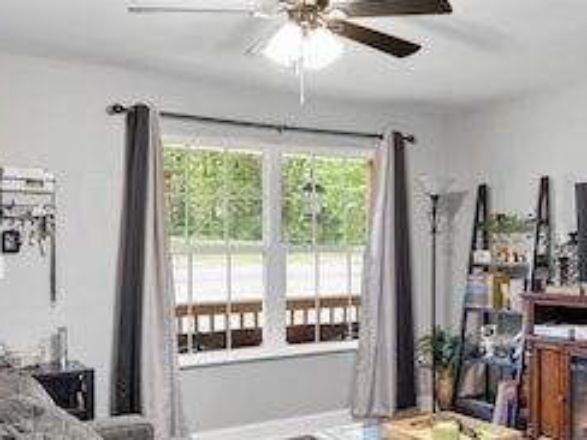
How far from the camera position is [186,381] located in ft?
16.4

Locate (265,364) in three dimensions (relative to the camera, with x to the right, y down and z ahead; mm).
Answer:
(-164, 983, 5242)

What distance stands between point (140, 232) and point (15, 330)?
2.80 feet

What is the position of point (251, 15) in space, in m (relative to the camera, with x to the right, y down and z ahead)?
(-0.15, -0.88, 3.55)

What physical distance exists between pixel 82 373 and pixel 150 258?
32.3 inches

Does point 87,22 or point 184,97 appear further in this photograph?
point 184,97

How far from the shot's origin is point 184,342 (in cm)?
517

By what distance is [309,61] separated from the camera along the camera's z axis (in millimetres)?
3238

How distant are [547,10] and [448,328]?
9.75 feet

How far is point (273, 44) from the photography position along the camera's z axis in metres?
3.21

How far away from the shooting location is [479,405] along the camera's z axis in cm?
518

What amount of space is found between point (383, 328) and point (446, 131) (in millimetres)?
1655

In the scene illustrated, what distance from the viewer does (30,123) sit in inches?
187

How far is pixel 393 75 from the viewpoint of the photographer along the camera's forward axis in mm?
4772

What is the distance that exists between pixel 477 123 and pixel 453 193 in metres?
0.57

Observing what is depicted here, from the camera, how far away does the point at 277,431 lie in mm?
5204

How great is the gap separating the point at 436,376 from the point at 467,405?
0.32 meters

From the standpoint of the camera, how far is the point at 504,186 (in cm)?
535

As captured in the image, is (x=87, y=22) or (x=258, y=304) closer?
(x=87, y=22)

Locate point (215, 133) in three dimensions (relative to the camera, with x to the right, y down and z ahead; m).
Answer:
(-0.45, -0.54, 5.21)
